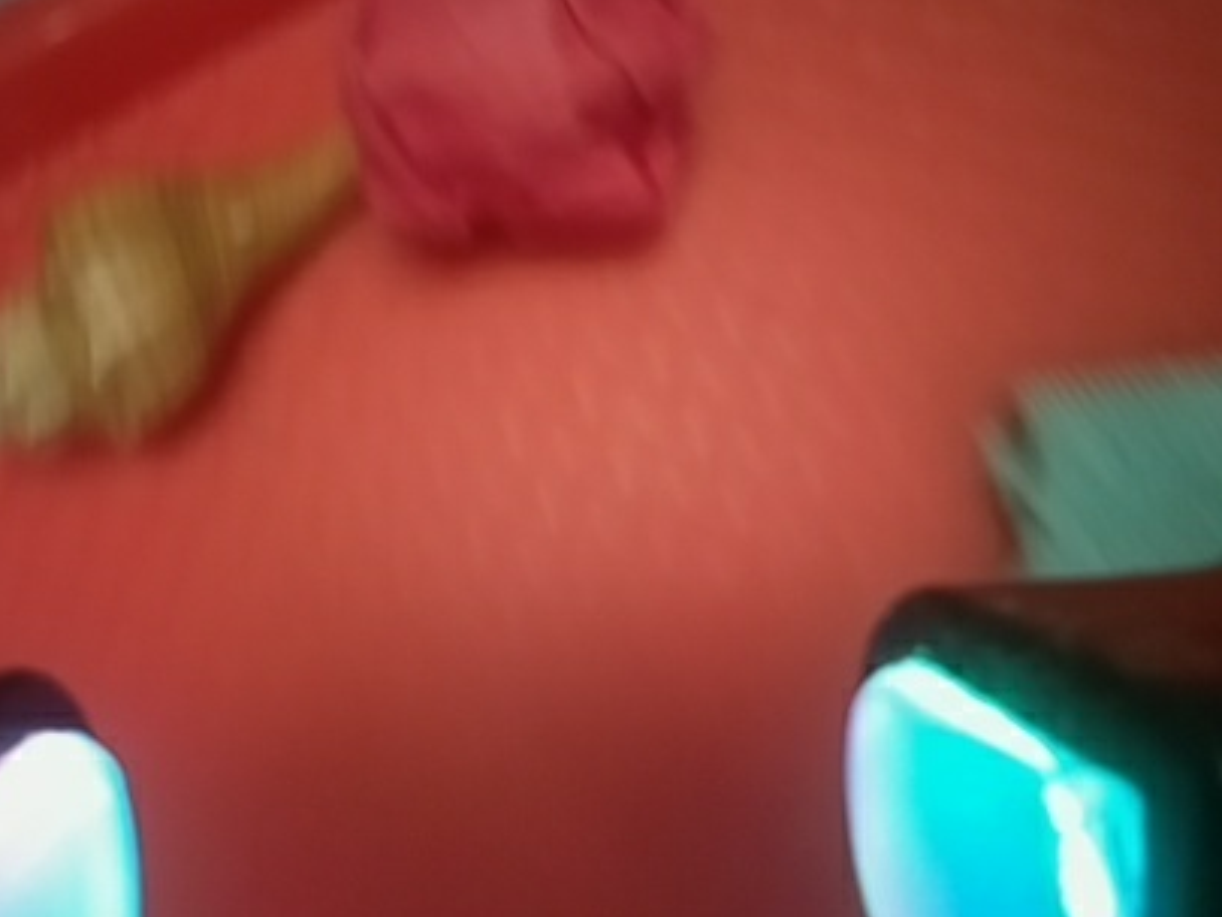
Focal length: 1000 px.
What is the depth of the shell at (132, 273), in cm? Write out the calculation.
Real size ≈ 3.0 cm
Opposite edges: (55, 212), (227, 349)
Apparent size = √((227 − 55)² + (349 − 212)²) = 220 px
Depth = focal length × real size ÷ apparent size = 1000 × 3.0 ÷ 220 = 13.6 cm
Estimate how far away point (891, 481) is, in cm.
13.7
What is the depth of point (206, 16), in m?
0.158
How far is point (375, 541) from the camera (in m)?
0.145
